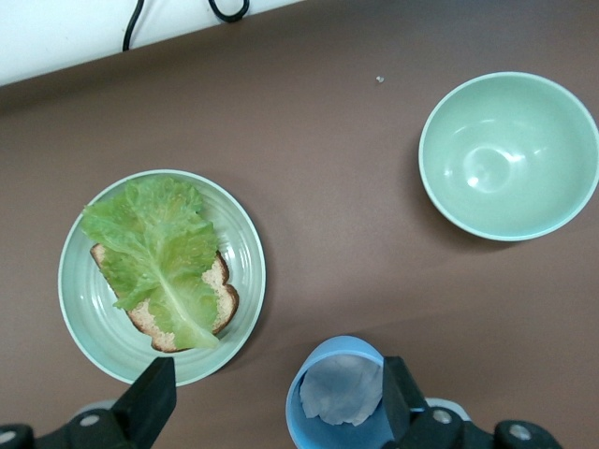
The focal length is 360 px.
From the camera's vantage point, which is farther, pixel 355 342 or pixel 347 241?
pixel 347 241

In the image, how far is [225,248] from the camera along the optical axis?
34.7 cm

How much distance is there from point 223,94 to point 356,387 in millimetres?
302

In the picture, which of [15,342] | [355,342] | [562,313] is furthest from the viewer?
[15,342]

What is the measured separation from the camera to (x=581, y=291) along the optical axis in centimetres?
31.9

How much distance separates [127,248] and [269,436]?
0.709ft

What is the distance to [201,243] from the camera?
330mm

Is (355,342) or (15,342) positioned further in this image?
(15,342)

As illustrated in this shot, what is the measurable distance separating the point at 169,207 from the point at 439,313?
26.5 centimetres

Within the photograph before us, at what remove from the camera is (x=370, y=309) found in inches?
13.21

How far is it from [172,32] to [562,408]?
1.707ft

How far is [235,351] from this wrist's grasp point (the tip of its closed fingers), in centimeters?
16.6

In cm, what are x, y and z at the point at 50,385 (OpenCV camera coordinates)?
(-25.2, 15.7, 35.8)

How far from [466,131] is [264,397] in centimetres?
30.6

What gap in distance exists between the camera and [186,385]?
0.35m

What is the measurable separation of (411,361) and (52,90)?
0.46 m

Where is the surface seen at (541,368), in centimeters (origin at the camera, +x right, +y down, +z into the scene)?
(21.0, 12.3, 31.7)

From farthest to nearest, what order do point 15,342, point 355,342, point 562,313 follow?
point 15,342 → point 562,313 → point 355,342

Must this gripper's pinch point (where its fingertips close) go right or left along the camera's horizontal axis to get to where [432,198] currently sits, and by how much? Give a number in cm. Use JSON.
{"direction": "right", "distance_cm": 11.3}

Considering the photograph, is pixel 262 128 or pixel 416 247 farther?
pixel 262 128

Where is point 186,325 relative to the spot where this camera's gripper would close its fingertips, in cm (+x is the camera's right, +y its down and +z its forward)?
(-8.4, 1.7, 12.9)

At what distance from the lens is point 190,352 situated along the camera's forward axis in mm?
341

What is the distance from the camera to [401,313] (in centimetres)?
33.3

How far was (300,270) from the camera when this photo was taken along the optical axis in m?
0.34

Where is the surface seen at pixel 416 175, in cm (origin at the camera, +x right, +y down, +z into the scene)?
(10.8, -5.0, 34.3)

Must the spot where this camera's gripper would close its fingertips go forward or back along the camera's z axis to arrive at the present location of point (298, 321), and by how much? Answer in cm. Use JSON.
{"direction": "forward", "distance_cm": 17.7}

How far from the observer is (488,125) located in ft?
1.05
